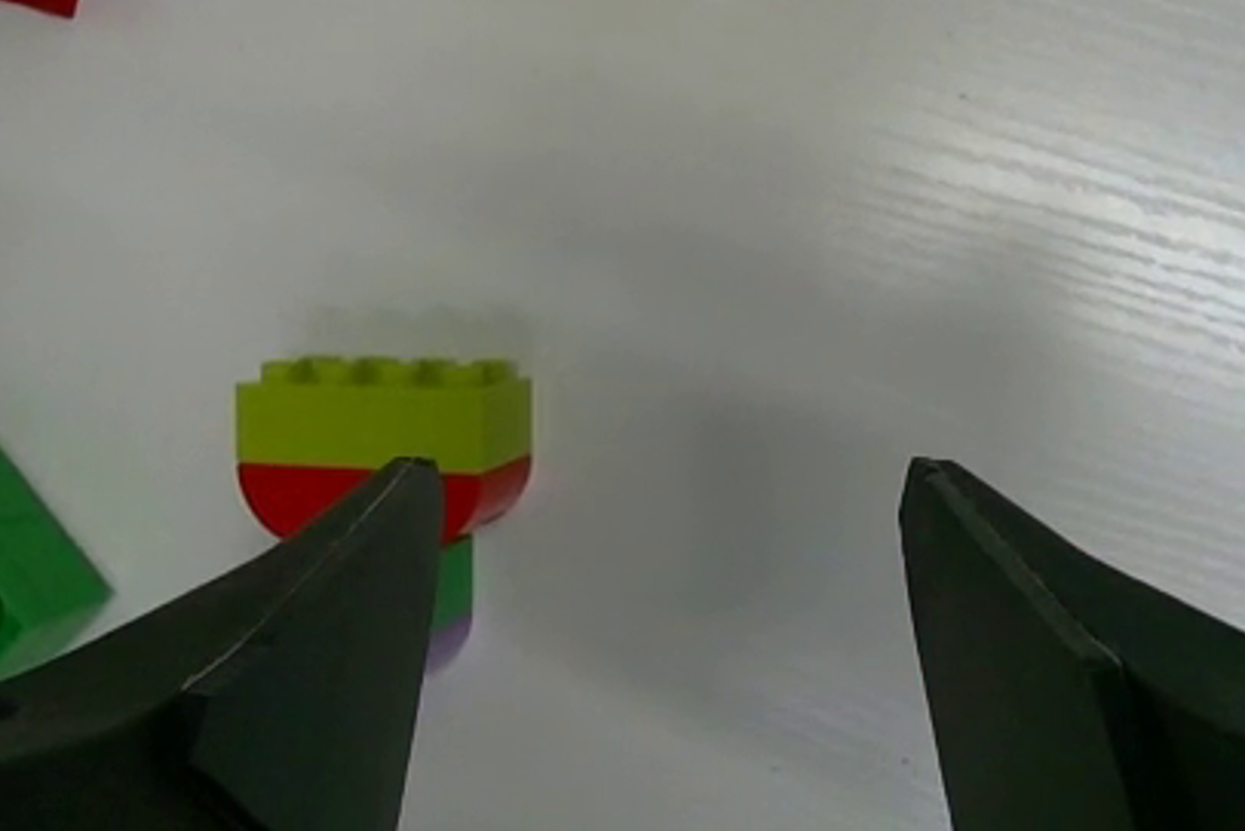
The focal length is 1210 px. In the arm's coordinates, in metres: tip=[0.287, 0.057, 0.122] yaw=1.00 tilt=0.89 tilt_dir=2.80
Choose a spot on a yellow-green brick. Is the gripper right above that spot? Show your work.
Yellow-green brick: at (317, 412)
Where the gripper would land: (830, 407)
Offset right in the image ≈ -0.115 m
Offset up in the image ≈ 0.000 m
Image right, in the arm's axes = (cos(yaw), sin(yaw)) = (cos(1.00), sin(1.00)) = (0.540, 0.841)
Image up, in the arm's axes = (-sin(yaw), cos(yaw)) = (-0.841, 0.540)
Move = offset right × image right + offset up × image up = -0.115 × (0.540, 0.841) + 0.000 × (-0.841, 0.540) = (-0.062, -0.097) m
New position = tip + move = (0.287, 0.057) + (-0.062, -0.097) = (0.225, -0.040) m
Distance to move = √((-0.062)² + (-0.097)²) = 0.115 m
Lined up (within 0.02 m)? 0.115 ≥ 0.02, so no
